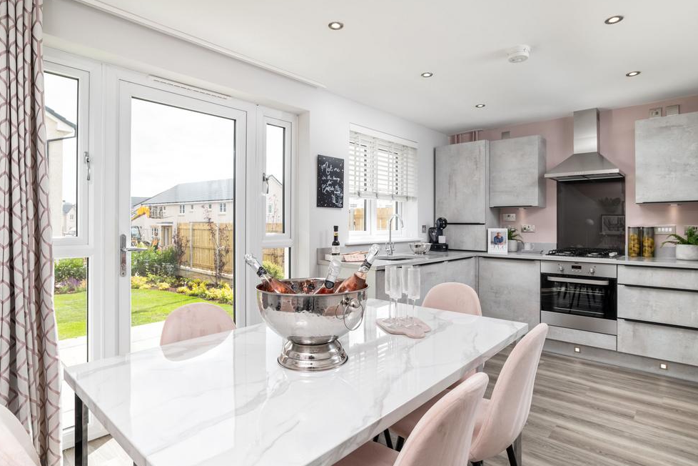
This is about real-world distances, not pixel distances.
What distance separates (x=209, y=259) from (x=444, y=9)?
2.18 meters

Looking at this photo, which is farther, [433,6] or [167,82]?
[167,82]

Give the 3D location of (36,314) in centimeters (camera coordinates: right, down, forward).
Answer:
(-151, 39, 190)

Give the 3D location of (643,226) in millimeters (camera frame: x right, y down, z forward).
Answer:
(2895, -66, 3934)

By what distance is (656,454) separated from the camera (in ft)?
7.02

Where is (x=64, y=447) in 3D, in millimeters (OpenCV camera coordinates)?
(-1595, 1203, 2206)

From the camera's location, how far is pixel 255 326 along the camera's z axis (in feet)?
5.66

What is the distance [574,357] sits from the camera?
12.3 feet

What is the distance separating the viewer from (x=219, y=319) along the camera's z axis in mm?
1739

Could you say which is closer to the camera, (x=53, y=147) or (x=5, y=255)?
(x=5, y=255)

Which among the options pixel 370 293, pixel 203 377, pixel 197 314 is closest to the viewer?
pixel 203 377

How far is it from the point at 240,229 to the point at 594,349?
333cm

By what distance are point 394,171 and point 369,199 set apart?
1.56 ft

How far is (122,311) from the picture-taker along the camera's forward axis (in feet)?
7.84

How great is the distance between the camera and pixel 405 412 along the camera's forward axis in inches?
38.7

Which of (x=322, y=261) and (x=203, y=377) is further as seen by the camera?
(x=322, y=261)

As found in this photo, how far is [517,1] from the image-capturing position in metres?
2.09

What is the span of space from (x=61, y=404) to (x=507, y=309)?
3783mm

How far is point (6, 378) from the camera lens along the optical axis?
5.81ft

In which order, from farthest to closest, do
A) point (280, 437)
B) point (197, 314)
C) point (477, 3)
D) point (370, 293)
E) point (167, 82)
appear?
point (370, 293), point (167, 82), point (477, 3), point (197, 314), point (280, 437)

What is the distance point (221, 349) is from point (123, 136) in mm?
1648

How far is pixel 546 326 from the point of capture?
1404mm

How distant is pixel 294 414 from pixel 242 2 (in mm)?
2060
